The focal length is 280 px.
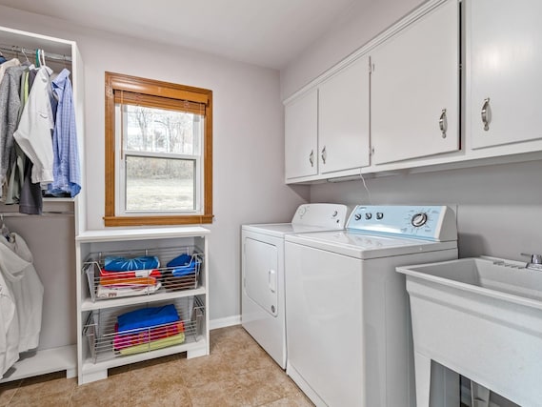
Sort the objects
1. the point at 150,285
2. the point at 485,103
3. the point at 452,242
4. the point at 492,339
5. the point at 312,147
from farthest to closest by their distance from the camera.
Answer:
the point at 312,147
the point at 150,285
the point at 452,242
the point at 485,103
the point at 492,339

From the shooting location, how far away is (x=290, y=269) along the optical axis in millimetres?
1748

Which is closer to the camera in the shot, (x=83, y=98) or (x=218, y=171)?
(x=83, y=98)

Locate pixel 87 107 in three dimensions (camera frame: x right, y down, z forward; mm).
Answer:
(-1390, -727, 2068)

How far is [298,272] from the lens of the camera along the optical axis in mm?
1659

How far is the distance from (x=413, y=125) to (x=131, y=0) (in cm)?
193

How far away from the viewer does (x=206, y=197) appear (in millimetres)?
2477

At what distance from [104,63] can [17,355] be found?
2.08 meters

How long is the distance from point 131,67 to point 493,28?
2309 mm

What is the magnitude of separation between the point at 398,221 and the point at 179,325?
1.67 metres

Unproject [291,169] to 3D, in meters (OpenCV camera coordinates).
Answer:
(0.20, -0.33, 2.66)

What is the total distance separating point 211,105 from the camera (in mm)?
2488

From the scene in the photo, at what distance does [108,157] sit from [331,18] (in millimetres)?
1964

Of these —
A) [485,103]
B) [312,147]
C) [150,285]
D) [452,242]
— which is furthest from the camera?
[312,147]

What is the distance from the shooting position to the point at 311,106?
7.72ft

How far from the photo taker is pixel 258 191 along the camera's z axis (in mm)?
2695

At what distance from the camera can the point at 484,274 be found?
4.48 feet

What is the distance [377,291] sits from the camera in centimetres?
125

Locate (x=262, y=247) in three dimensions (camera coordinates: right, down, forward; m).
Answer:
(-0.07, 0.33, 2.10)

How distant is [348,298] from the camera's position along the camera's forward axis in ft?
4.23

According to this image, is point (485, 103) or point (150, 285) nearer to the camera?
point (485, 103)

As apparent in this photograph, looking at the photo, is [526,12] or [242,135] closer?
[526,12]

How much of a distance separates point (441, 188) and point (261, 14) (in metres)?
1.67
